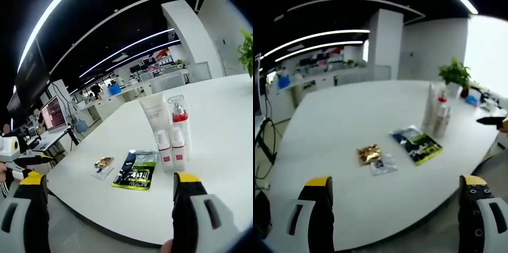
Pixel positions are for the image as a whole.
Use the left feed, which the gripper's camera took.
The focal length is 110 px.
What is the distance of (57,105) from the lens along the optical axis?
63.8 centimetres

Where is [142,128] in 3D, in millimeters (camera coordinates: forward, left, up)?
(545, -82, -9)

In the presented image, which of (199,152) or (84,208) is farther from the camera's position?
(199,152)

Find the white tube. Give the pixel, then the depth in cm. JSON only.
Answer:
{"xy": [155, 117], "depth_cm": 25.4}

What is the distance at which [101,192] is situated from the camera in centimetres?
27.5

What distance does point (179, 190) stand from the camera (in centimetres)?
7.4

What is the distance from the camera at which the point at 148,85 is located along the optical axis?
7.483 ft

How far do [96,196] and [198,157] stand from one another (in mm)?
301

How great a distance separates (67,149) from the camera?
1985 mm

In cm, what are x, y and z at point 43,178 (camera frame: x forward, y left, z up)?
(7.7, 8.0, -5.3)

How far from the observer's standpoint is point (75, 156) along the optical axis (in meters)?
0.554

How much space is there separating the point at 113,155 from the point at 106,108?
2710 mm

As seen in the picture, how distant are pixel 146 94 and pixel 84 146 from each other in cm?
206.7

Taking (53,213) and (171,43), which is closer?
(53,213)

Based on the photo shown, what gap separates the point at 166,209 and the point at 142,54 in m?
5.988

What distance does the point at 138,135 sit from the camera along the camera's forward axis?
49.8cm

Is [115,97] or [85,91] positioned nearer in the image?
[115,97]

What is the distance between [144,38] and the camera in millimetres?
3539
